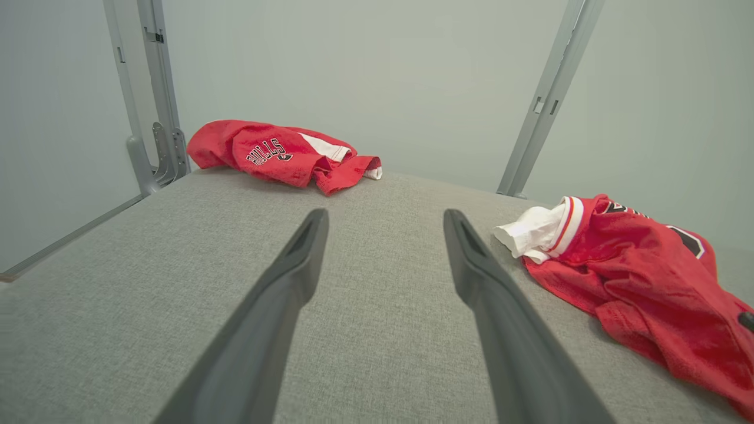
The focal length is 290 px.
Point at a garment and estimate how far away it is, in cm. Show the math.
Location: (291, 155)
Edge pixels: (193, 136), (380, 176)
Apparent span = √((380 − 193)² + (176 − 136)²) = 191 px
Physical span ≈ 27.8 cm
Distance = focal length × physical span / apparent span = 290 × 27.8 / 191 = 42.2 cm
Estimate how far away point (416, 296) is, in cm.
25.8
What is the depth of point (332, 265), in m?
0.275
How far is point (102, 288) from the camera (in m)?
0.223
